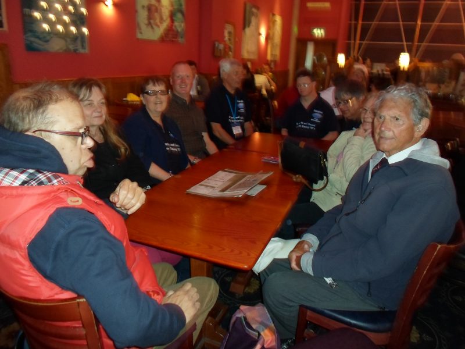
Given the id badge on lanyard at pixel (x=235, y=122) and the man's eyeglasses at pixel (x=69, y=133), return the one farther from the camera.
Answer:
The id badge on lanyard
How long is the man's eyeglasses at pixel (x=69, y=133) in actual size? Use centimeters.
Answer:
16 cm
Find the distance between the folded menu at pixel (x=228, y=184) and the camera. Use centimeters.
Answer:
181 cm
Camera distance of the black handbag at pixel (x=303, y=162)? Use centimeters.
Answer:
194 cm
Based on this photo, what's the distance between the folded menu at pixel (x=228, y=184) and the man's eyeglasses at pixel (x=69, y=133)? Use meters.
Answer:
0.82 m
